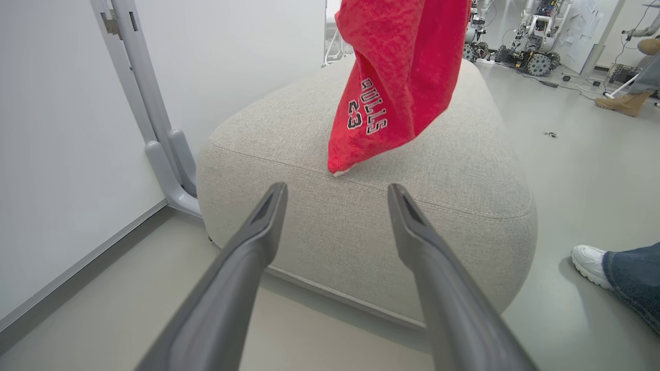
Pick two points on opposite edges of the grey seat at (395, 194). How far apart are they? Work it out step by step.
Physical span ≈ 52.8 cm
Endpoints: (198, 199), (532, 192)
Span in the image = √((532 − 198)² + (199 − 192)²) = 334 px
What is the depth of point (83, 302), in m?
0.486
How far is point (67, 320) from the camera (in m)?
0.455
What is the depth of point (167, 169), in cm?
62.0
